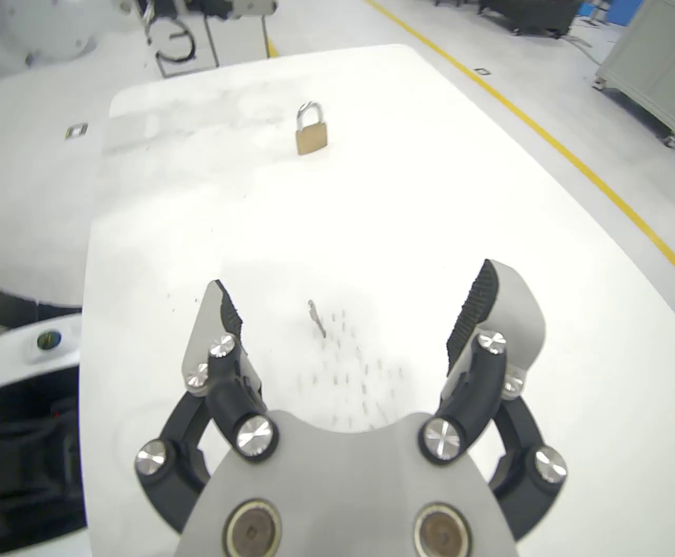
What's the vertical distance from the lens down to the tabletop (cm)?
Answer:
22.9 cm
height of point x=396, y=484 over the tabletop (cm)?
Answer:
16.4 cm
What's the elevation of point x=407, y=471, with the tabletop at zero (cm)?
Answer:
16.3 cm
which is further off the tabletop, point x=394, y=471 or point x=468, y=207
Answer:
point x=394, y=471
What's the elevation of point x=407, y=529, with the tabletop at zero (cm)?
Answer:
16.7 cm
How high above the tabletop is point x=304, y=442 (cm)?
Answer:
15.9 cm
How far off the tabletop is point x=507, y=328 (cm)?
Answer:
15.4 cm
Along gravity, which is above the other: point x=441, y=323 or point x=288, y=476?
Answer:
point x=288, y=476
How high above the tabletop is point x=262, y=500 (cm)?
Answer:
16.4 cm
